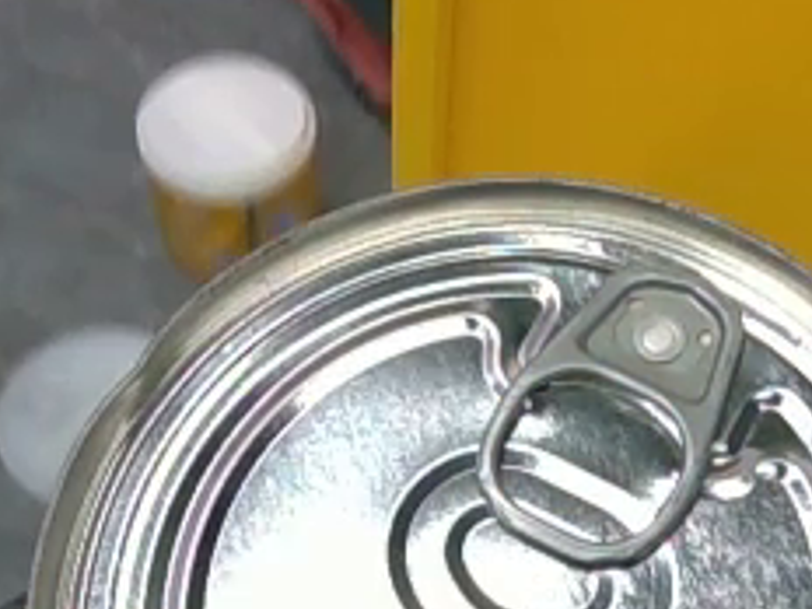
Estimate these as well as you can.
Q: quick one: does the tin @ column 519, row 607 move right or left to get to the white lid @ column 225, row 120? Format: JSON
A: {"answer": "left"}
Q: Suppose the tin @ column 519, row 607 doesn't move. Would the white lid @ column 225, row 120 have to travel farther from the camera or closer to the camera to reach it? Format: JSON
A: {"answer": "closer"}
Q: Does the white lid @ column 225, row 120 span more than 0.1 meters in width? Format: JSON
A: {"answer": false}
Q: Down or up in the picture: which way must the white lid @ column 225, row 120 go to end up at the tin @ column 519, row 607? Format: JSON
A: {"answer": "down"}
